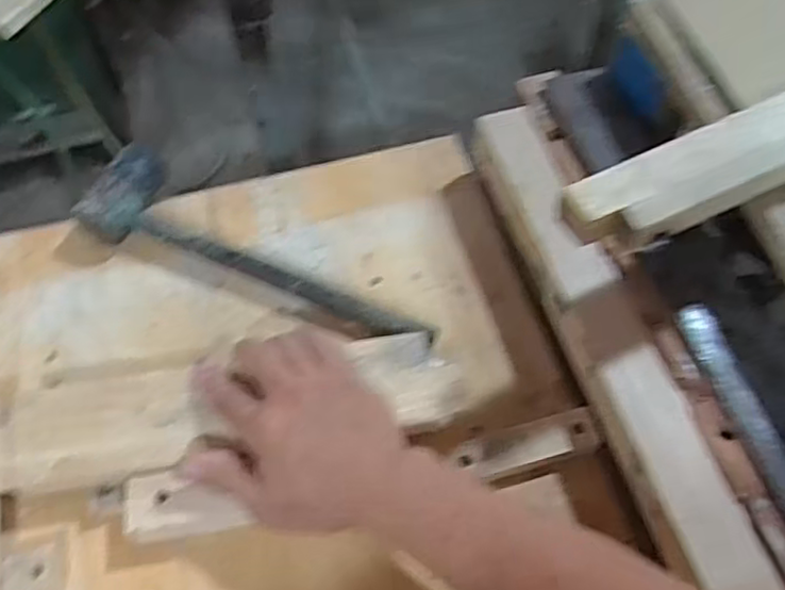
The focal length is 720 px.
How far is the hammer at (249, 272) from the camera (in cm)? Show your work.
Edge pixels: (122, 148), (431, 341)
True size parallel to the image plane ≈ 30.7 cm
Size in the image = √((431 - 122)² + (341 - 148)²) = 364 px
Distance = focal length × true size / size in the image = 720 × 30.7 / 364 = 60.7 cm
